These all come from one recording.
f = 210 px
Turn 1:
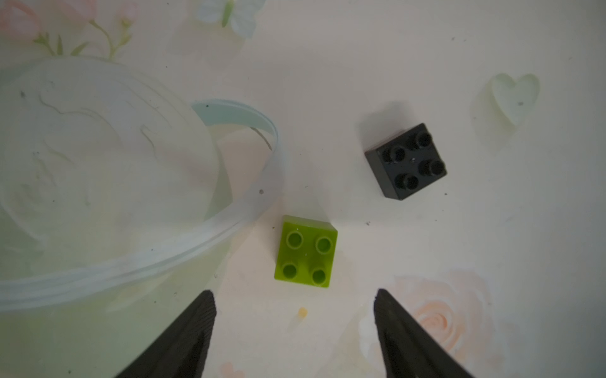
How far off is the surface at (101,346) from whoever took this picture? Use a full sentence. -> The surface at (101,346) lies at roughly 139 millimetres from the camera.
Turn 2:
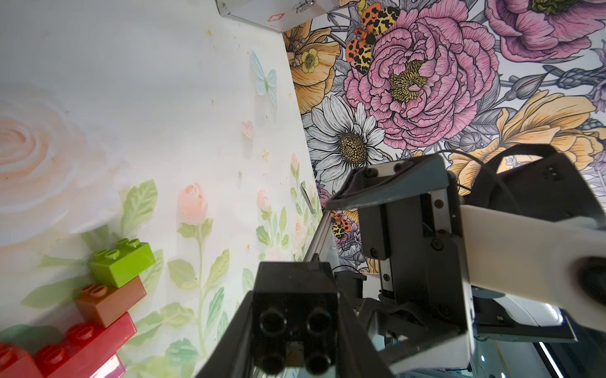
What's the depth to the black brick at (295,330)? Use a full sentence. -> The z-distance from the camera to the black brick at (295,330) is 73 millimetres.
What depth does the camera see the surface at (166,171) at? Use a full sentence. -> The surface at (166,171) is at a depth of 246 millimetres.
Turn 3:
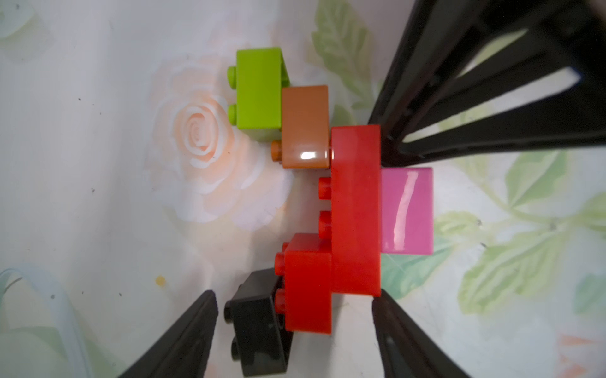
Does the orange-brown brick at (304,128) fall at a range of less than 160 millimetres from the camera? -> Yes
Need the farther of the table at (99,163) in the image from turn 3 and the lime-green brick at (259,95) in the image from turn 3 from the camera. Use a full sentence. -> Measured from the camera, the farther of the table at (99,163) in the image from turn 3 and the lime-green brick at (259,95) in the image from turn 3 is the table.
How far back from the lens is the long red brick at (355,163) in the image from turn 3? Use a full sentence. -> The camera sees the long red brick at (355,163) in the image from turn 3 at a depth of 89 millimetres.
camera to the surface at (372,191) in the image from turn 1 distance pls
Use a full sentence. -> The estimated depth of the surface at (372,191) in the image from turn 1 from the camera is 146 millimetres.
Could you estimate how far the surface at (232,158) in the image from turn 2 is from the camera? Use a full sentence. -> The distance between the lens and the surface at (232,158) in the image from turn 2 is 351 millimetres.
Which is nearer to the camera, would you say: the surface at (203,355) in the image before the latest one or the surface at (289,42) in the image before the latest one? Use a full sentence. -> Depth-wise, of the surface at (203,355) in the image before the latest one and the surface at (289,42) in the image before the latest one, the nearer is the surface at (203,355) in the image before the latest one.
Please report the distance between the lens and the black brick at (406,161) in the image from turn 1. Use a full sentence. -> The picture puts the black brick at (406,161) in the image from turn 1 at a depth of 126 millimetres.
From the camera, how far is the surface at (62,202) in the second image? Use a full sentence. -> Judging by eye, the surface at (62,202) in the second image is 166 millimetres from the camera.
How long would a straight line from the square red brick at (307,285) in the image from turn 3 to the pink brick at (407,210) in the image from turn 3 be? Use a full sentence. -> The Euclidean distance from the square red brick at (307,285) in the image from turn 3 to the pink brick at (407,210) in the image from turn 3 measures 53 millimetres.
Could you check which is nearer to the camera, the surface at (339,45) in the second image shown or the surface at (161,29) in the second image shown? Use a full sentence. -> When the surface at (339,45) in the second image shown and the surface at (161,29) in the second image shown are compared by distance to the camera, the closer is the surface at (161,29) in the second image shown.
